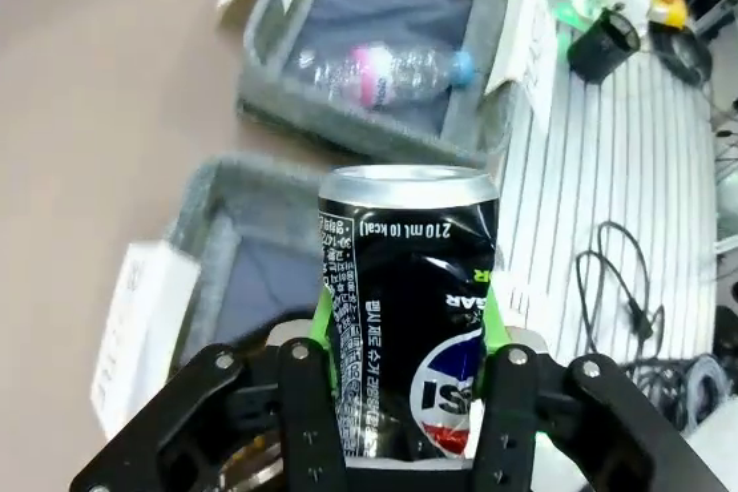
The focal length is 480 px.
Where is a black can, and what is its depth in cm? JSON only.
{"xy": [407, 301], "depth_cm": 12.1}
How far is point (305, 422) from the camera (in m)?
0.091
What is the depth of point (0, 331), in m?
0.315
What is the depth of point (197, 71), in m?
0.437
